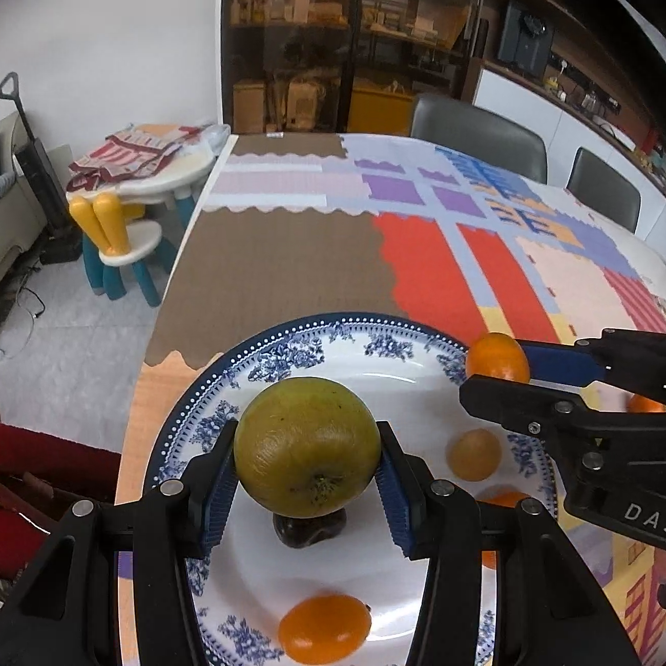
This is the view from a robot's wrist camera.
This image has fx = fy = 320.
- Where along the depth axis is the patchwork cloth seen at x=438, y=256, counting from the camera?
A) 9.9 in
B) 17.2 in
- A
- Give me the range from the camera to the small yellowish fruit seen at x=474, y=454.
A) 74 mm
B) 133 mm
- B
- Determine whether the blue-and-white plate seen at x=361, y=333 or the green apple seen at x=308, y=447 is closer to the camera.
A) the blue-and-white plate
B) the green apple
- B
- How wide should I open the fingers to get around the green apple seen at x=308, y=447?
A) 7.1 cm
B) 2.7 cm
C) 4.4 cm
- C
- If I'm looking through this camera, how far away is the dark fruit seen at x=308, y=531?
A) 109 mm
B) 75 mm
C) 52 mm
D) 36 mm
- A
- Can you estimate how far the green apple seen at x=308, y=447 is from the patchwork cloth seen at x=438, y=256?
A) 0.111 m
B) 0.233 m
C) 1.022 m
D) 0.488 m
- B
